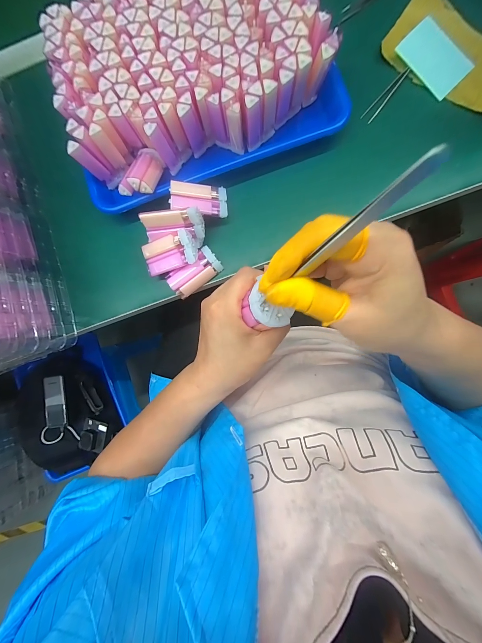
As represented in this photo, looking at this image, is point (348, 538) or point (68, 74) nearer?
point (348, 538)

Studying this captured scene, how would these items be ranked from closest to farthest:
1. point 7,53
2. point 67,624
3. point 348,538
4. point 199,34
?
point 67,624, point 348,538, point 199,34, point 7,53

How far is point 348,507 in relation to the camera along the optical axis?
0.17 m

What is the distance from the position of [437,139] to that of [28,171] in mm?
531

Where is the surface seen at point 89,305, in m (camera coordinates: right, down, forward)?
(-0.225, -0.023, 0.374)

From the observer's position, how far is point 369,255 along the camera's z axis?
131 millimetres

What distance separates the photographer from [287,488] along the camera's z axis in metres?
0.18

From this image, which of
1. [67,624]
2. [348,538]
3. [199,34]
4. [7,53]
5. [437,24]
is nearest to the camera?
[67,624]

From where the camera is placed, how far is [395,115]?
1.012 feet

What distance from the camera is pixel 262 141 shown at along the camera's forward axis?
317 mm

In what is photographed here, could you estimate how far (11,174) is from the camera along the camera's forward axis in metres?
0.32

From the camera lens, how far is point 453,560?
5.39 inches

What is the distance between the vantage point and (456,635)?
12.0 cm

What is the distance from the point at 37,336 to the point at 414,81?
54.1 centimetres

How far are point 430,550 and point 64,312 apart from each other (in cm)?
41.2

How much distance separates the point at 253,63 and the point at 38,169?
0.32 metres

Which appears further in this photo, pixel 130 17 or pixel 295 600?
pixel 130 17

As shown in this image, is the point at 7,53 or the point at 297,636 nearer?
the point at 297,636

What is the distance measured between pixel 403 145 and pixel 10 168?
496mm

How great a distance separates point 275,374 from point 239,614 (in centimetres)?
20.1

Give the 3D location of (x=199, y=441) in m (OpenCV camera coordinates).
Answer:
(-0.040, 0.114, 0.240)

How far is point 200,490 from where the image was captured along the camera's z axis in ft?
0.62

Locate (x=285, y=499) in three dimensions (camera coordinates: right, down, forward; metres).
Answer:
(0.031, 0.125, 0.177)
